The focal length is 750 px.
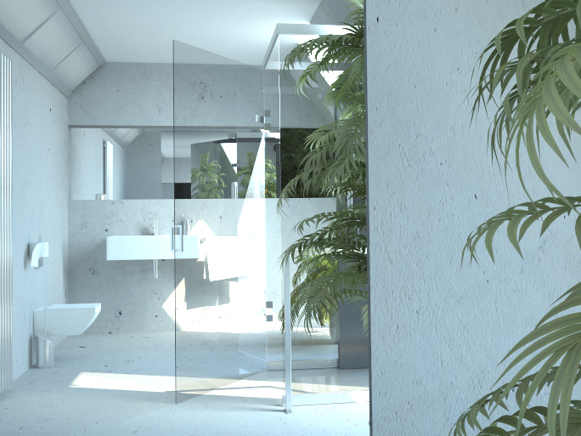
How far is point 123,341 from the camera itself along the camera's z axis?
1.88m

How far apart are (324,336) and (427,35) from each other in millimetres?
829

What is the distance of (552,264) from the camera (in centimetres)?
199

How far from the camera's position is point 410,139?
194 centimetres

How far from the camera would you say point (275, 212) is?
1919 millimetres

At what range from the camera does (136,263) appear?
1880mm

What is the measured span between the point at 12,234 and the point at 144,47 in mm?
553

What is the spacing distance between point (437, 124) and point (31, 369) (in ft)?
3.86

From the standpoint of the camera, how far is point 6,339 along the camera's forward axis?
1.84 metres

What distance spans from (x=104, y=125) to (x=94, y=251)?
1.01 ft

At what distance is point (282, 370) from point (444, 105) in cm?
80

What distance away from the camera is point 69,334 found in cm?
186

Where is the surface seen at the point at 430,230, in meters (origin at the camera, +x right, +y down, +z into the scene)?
(0.36, 0.03, 1.95)

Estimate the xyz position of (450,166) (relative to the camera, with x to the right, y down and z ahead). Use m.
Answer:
(0.42, -0.14, 1.95)

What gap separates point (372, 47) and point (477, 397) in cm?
95

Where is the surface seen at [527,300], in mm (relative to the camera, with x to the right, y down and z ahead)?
(632, 220, 1978)

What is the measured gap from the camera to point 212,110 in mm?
1902

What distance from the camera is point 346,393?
1.94 meters
